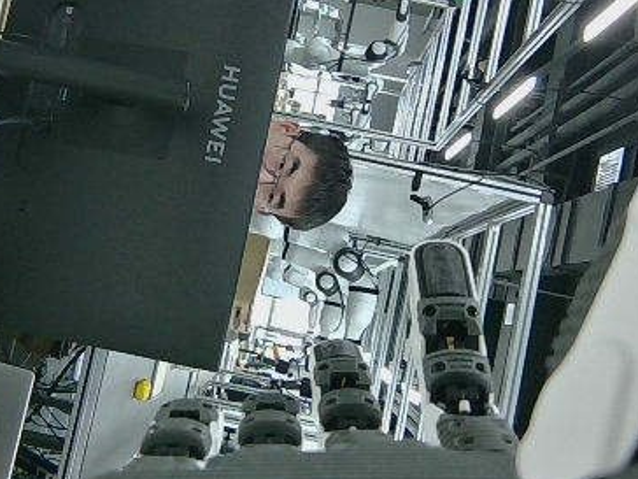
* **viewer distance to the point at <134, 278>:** 82.7 centimeters
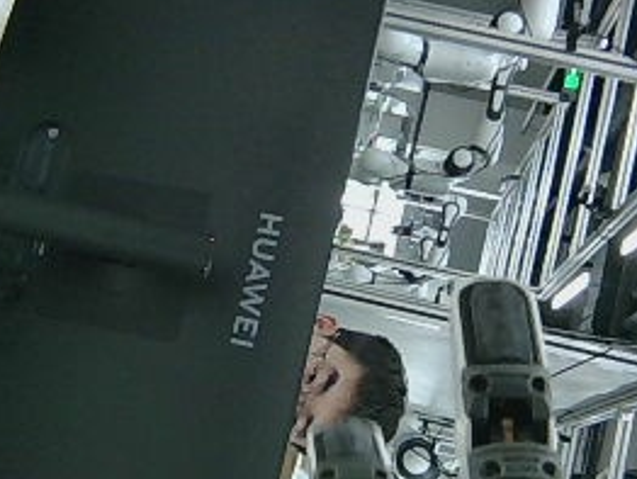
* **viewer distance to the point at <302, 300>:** 83.3 centimeters
